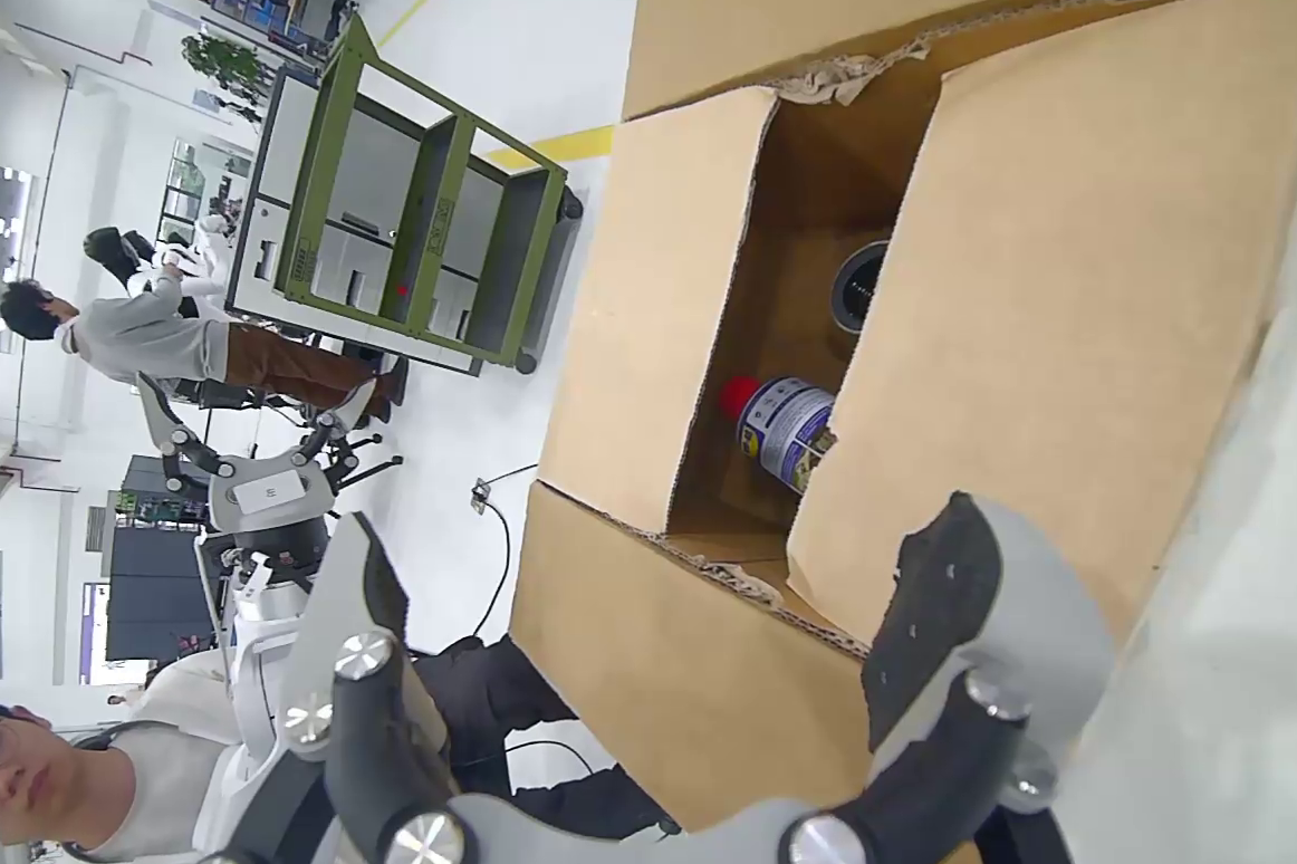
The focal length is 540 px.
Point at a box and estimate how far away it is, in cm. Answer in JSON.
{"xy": [1078, 176], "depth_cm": 15.0}
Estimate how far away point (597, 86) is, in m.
1.85
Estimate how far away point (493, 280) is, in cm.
184.0
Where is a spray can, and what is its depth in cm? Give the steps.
Pixel: (781, 418)
Edge pixels: (752, 458), (798, 379)
Size in the image = sqrt((798 - 752)^2 + (458 - 379)^2) = 91 px
Actual size ≈ 5.9 cm
Depth = focal length * actual size / size in the image = 540 * 5.9 / 91 = 35.0 cm
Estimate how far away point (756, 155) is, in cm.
24.1
